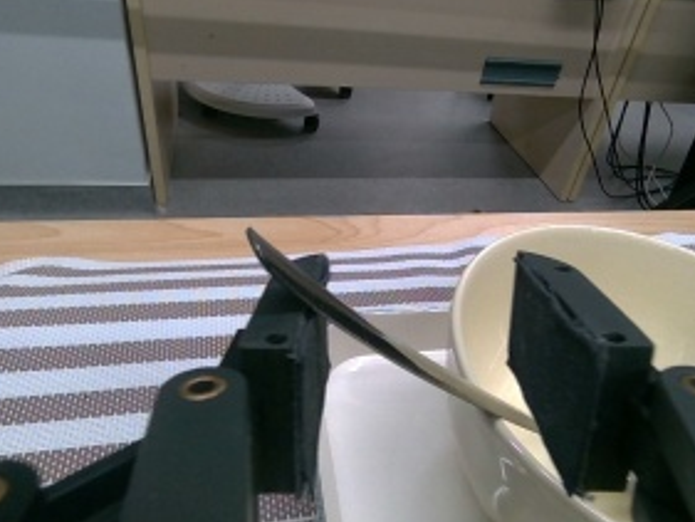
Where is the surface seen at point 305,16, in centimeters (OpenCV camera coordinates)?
(-8.9, -52.1, 114.9)

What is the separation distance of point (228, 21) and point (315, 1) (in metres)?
0.18

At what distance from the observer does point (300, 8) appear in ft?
3.73

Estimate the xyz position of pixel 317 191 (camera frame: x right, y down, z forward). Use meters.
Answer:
(-0.079, -0.188, 1.467)

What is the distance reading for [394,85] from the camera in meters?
1.29

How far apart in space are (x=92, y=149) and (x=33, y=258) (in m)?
1.07

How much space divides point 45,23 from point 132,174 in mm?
352

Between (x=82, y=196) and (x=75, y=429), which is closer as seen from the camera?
(x=75, y=429)

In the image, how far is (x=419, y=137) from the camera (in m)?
1.81

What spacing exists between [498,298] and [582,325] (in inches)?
3.86

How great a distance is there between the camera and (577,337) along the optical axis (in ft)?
0.25

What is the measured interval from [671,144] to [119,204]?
1.57 m

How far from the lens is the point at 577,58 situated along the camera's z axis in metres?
1.30

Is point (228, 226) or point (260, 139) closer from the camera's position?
point (228, 226)

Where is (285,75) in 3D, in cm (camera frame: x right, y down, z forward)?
(-14.0, -42.2, 123.0)

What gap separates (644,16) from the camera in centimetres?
126.1

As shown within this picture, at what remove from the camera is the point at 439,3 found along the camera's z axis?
1169 millimetres

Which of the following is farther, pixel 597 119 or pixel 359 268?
pixel 597 119

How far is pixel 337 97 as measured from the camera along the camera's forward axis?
200.7 centimetres

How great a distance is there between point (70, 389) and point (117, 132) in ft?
3.77

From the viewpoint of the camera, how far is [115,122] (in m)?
1.20

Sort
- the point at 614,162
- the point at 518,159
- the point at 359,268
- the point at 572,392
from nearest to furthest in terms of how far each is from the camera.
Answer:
the point at 572,392
the point at 359,268
the point at 614,162
the point at 518,159

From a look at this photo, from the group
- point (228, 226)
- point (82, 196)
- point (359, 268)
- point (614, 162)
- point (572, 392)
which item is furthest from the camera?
point (614, 162)
